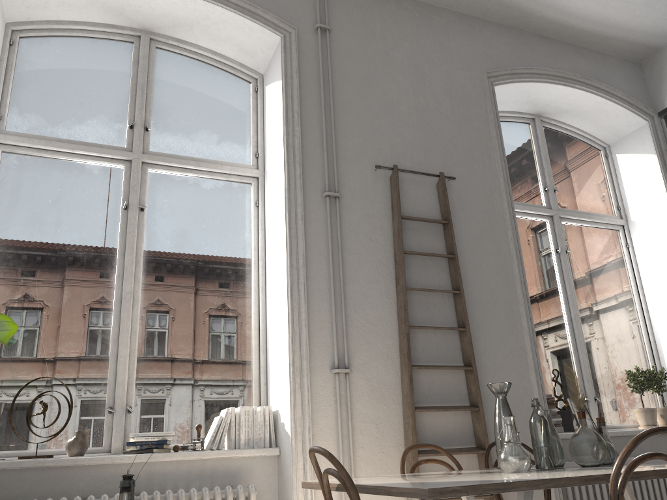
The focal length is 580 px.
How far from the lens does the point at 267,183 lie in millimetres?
4169

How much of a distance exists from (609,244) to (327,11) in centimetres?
339

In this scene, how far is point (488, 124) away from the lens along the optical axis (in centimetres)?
466

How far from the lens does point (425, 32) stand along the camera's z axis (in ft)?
15.5

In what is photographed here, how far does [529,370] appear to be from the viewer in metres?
4.02

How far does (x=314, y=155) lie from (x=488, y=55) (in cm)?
205

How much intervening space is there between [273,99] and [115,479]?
106 inches

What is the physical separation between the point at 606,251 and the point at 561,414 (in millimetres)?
1838

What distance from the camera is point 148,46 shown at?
4.24 meters

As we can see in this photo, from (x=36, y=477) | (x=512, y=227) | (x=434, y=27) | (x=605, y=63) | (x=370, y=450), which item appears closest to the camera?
(x=36, y=477)

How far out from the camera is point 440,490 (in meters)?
1.67

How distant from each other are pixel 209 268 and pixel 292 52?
1.64 meters

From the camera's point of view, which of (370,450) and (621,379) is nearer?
(370,450)

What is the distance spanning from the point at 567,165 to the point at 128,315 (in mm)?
4297

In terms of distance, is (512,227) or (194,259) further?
(512,227)

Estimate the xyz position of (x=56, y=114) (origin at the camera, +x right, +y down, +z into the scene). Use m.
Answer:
(-1.85, -0.93, 3.85)

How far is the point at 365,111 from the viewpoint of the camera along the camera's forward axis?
4221 mm

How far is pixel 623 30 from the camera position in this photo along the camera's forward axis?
531 cm

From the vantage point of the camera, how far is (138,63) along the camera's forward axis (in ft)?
13.8

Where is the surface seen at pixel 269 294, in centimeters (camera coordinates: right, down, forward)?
(-43, 27, 387)

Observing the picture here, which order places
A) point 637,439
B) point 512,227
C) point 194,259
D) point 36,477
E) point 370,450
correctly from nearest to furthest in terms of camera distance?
point 637,439, point 36,477, point 370,450, point 194,259, point 512,227

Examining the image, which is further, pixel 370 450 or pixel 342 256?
pixel 342 256

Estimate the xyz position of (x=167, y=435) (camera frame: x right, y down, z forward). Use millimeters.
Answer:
(-931, 1009, 3232)
